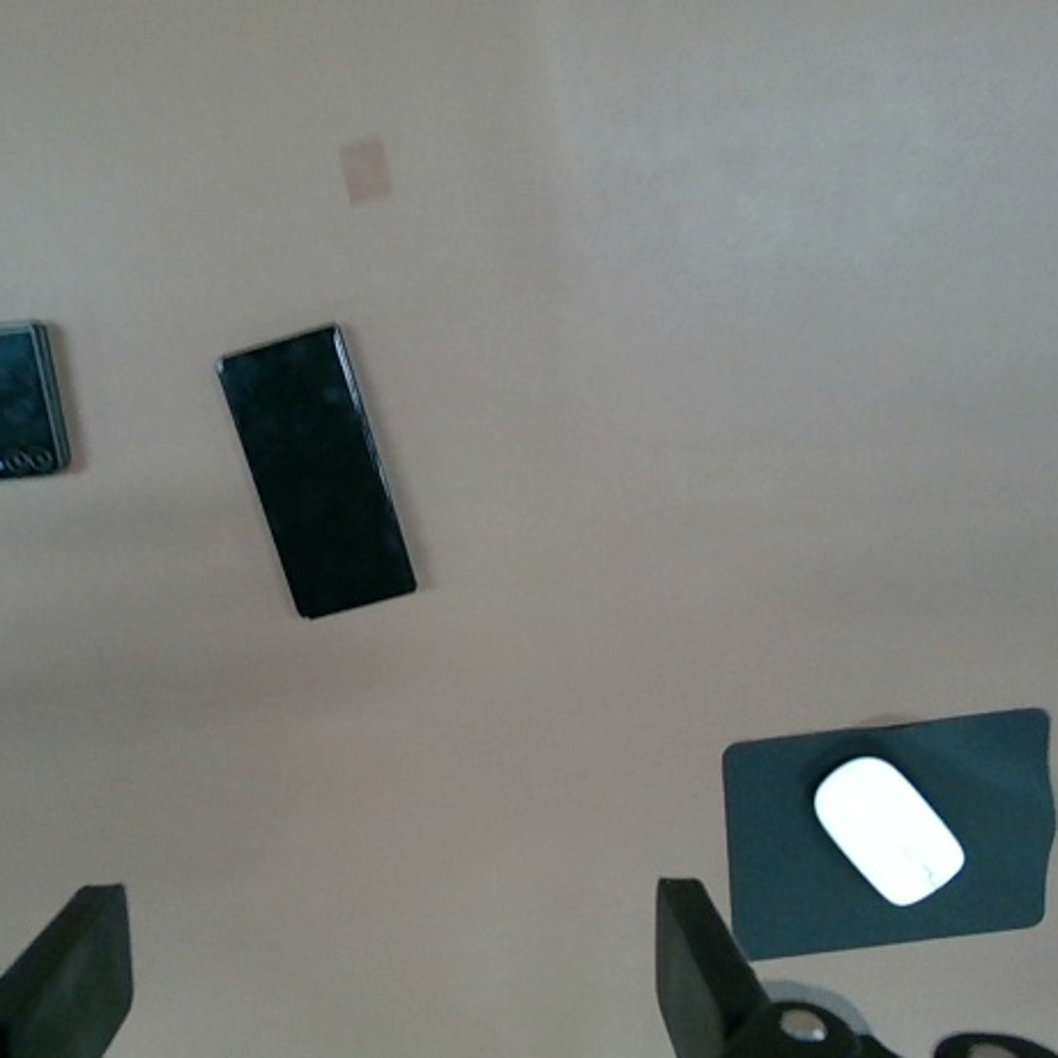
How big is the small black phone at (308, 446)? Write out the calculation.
True size ≈ 15.5 cm
Edge pixels: (276, 340), (356, 605)
Size in the image = √((356 - 276)² + (605 - 340)²) = 277 px
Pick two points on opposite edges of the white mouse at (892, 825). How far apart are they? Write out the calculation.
True size ≈ 5.8 cm
Edge pixels: (852, 860), (924, 798)
Size in the image = √((924 - 852)² + (860 - 798)²) = 95 px
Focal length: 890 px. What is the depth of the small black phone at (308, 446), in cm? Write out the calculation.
Depth = focal length × true size / size in the image = 890 × 15.5 / 277 = 49.8 cm
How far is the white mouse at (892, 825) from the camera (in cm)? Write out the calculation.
Depth = focal length × true size / size in the image = 890 × 5.8 / 95 = 54.3 cm
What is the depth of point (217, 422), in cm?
50.1
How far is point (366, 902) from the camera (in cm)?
57.8
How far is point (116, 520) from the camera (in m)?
0.515
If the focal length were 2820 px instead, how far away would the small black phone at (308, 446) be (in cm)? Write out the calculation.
Depth = focal length × true size / size in the image = 2820 × 15.5 / 277 = 157.8 cm
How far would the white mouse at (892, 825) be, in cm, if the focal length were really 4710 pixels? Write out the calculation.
Depth = focal length × true size / size in the image = 4710 × 5.8 / 95 = 287.6 cm
